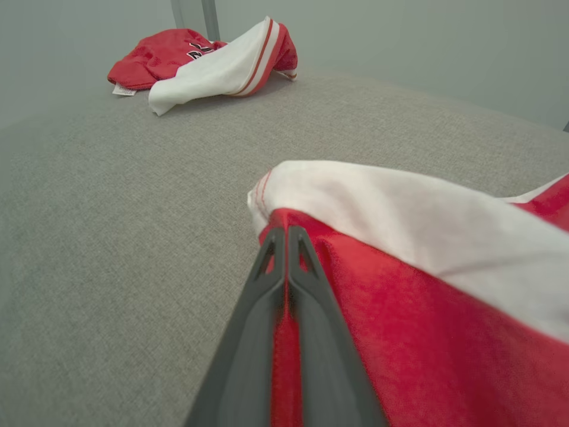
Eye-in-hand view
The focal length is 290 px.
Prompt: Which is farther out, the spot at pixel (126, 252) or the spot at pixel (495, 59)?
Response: spot at pixel (495, 59)

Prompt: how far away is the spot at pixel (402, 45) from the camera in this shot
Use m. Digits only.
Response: 0.552

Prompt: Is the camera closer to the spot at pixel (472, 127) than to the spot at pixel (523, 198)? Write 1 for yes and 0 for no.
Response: 0

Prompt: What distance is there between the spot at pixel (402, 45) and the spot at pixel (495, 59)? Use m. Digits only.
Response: 0.159

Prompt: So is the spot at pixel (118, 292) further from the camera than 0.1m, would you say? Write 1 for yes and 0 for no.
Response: 1

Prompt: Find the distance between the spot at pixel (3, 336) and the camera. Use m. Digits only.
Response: 0.154

